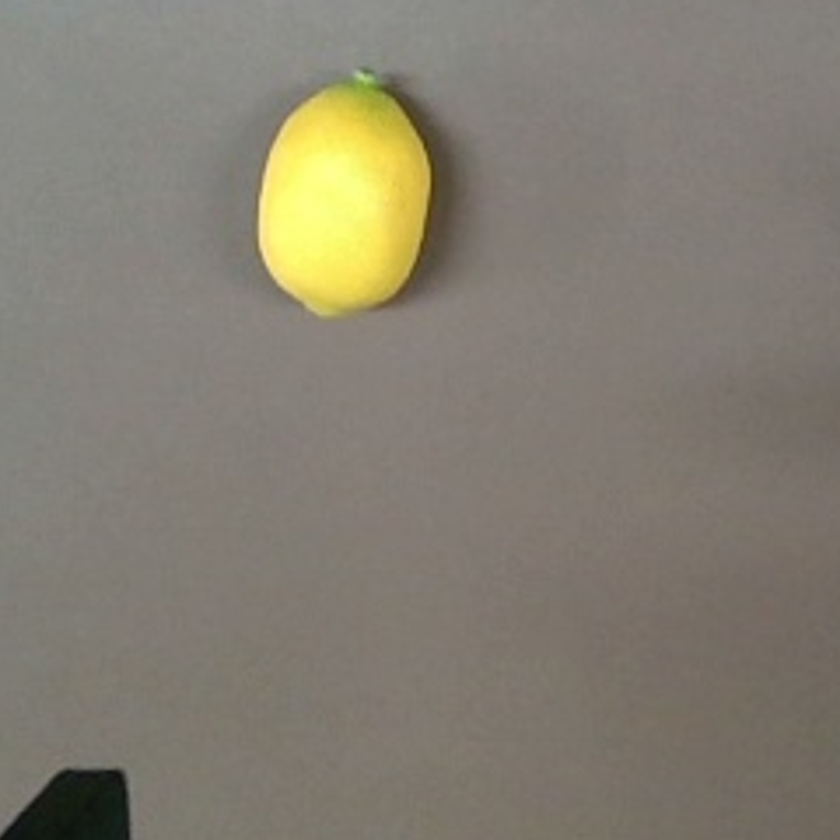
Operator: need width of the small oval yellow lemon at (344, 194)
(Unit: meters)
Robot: approximately 0.06 m
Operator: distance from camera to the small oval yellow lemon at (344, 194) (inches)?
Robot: approximately 19 in
